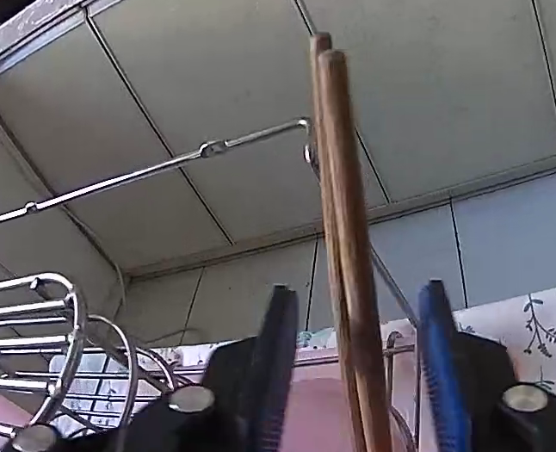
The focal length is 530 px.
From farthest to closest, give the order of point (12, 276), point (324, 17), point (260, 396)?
point (12, 276) → point (324, 17) → point (260, 396)

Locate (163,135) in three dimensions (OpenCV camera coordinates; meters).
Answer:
(-0.246, -0.187, 1.106)

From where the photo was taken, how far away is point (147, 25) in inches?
36.83

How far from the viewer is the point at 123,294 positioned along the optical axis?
1451 millimetres

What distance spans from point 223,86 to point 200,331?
1.865ft

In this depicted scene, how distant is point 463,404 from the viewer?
0.079 metres

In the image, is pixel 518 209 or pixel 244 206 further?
pixel 244 206

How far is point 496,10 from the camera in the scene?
810mm

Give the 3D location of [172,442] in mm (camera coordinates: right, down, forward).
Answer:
(-17, 33, 74)

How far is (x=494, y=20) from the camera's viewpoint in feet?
2.701

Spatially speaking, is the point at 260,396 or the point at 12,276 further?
the point at 12,276

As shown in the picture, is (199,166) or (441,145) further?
(199,166)

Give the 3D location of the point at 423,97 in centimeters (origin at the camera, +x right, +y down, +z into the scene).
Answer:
(27.2, -24.1, 95.6)

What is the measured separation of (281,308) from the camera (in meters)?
0.114

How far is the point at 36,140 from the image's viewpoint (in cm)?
117.5

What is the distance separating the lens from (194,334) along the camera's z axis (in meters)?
1.231

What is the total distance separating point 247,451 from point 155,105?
104.8cm

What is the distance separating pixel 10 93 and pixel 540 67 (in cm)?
113.2

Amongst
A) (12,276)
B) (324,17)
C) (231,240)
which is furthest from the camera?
(231,240)

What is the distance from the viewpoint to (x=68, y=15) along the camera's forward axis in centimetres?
93.9

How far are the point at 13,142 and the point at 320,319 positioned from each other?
836 millimetres

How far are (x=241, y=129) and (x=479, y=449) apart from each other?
1.028 m

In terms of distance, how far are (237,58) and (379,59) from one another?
267mm
